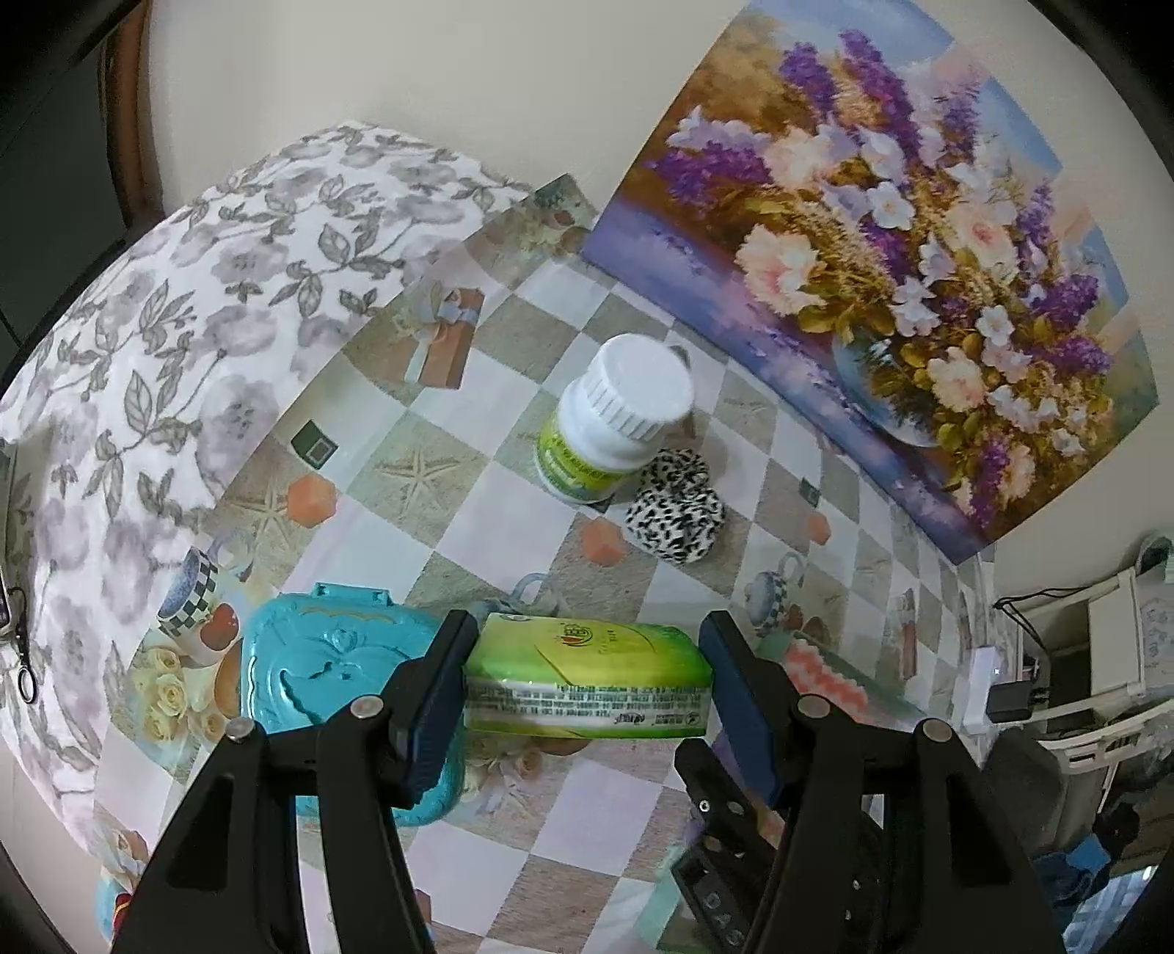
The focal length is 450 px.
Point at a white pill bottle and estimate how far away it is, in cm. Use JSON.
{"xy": [613, 419], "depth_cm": 19.9}
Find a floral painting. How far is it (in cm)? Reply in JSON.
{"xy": [841, 200], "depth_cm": 25.1}
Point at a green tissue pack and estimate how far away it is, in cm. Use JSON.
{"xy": [536, 674], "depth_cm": 9.7}
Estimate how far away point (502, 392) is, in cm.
28.8
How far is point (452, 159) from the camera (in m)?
0.367
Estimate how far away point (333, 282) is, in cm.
27.0
